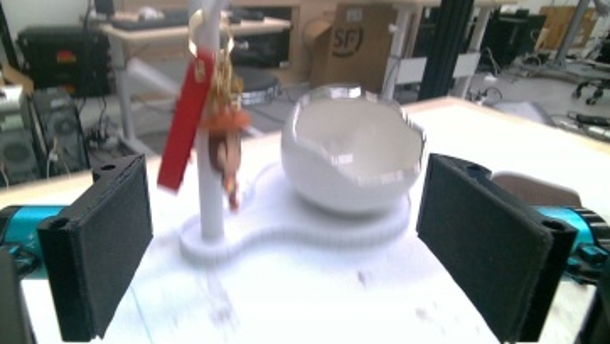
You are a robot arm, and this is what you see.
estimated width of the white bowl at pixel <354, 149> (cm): 12
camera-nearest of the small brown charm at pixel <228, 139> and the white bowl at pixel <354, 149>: small brown charm
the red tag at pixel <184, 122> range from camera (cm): 25
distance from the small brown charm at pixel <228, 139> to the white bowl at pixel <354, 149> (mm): 204
